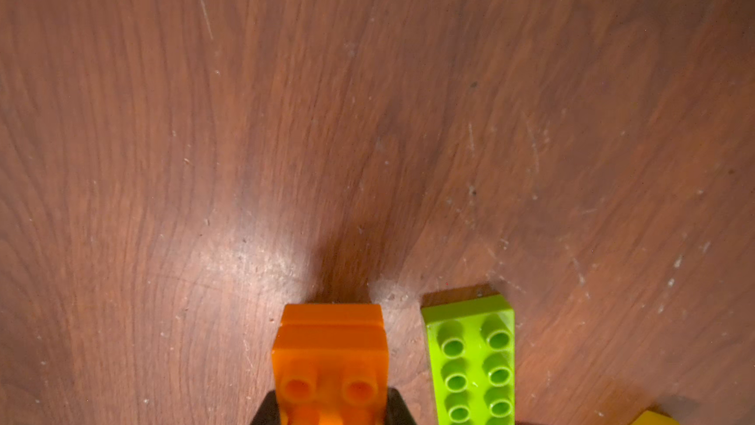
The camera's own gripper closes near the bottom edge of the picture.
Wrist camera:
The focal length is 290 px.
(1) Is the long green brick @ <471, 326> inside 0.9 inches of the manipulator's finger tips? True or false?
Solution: false
